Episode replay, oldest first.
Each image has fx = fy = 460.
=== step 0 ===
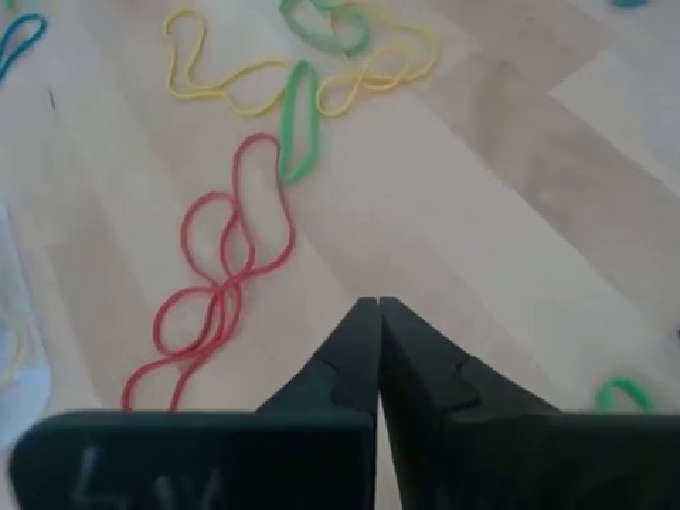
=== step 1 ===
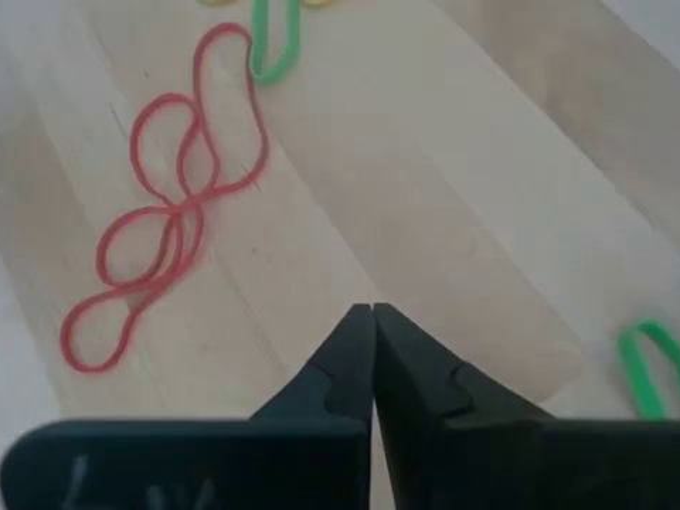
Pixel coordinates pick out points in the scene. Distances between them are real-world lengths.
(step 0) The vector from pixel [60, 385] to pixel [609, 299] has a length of 27.7 cm.
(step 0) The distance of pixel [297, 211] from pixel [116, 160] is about 14.0 cm.
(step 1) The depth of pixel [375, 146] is 19.3 cm.
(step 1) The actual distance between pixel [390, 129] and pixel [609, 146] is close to 8.3 cm.
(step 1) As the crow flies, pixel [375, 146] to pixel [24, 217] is 17.4 cm.
